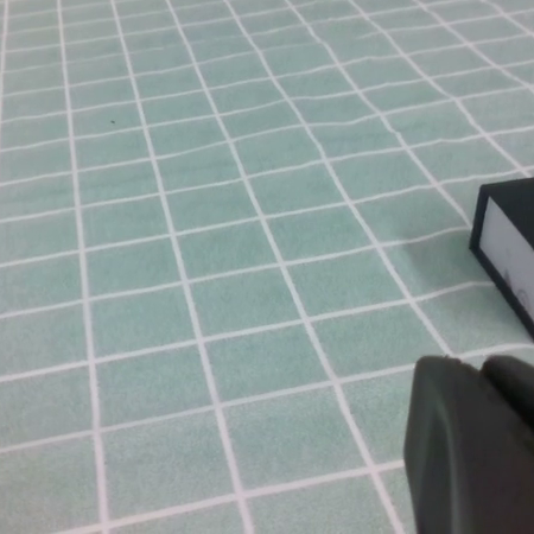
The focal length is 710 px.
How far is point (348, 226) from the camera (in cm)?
36.4
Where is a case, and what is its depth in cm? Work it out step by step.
Location: (529, 250)
Endpoints: (523, 178), (523, 323)
Apparent size = 323 - 178 = 145 px
True size: about 6.3 cm
Distance = focal length * true size / apparent size = 710 * 6.3 / 145 = 30.8 cm
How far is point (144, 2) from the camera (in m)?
0.62
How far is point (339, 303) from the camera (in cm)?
32.2
